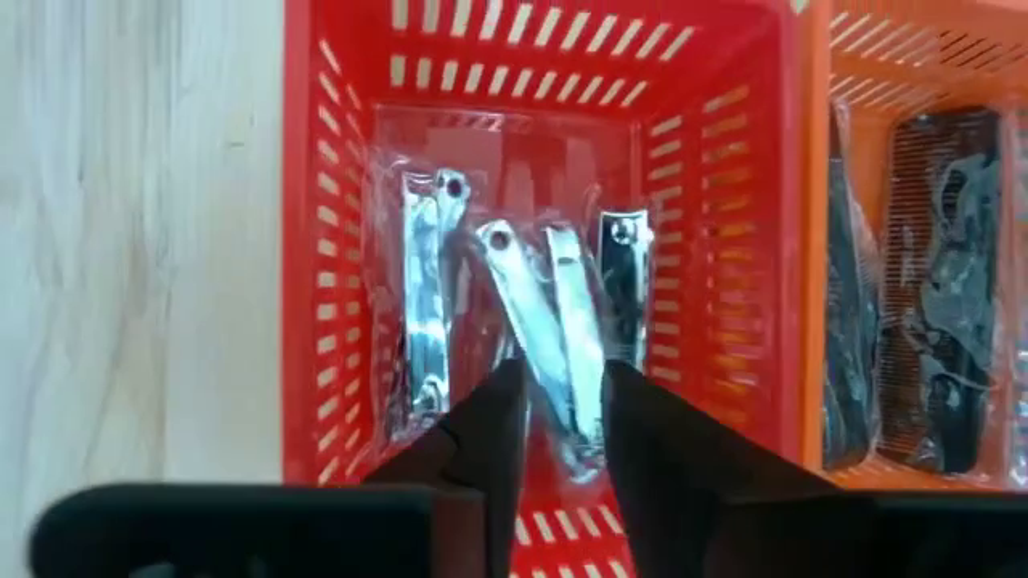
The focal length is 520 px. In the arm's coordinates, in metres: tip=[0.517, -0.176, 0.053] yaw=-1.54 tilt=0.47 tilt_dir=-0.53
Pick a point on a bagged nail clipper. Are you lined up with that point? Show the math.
Bagged nail clipper: at (566, 362)
Where the gripper would land: (504, 357)
Gap right in the image ≈ 0.015 m
Gap up in the image ≈ 0.000 m
Image right, in the arm's axes = (cos(yaw), sin(yaw)) = (cos(-1.54), sin(-1.54)) = (0.031, -1.000)
Image up, in the arm's axes = (-sin(yaw), cos(yaw)) = (1.000, 0.031)
Move = gap right * image right + gap up * image up = 0.015 * (0.031, -1.000) + 0.000 * (1.000, 0.031) = (0.000, -0.015) m
Goal = tip + move = (0.517, -0.176) + (0.000, -0.015) = (0.517, -0.191) m
Length of the move = sqrt(0.000^2 + (-0.015)^2) = 0.015 m
Lined up (within 0.02 m)? 0.015 < 0.02, so yes
